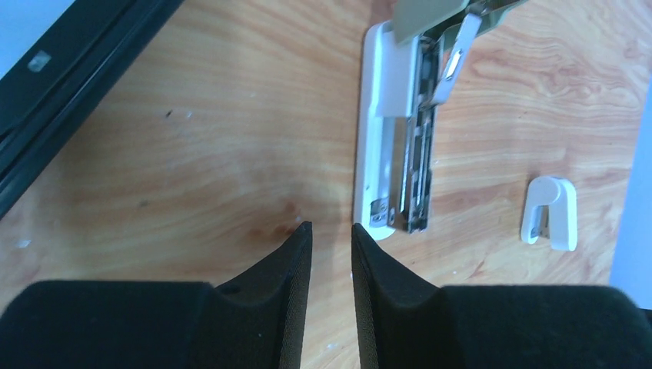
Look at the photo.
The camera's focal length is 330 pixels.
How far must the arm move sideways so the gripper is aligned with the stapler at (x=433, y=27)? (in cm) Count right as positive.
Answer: +4.0
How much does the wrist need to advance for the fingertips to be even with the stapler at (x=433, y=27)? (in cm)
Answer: 5.1
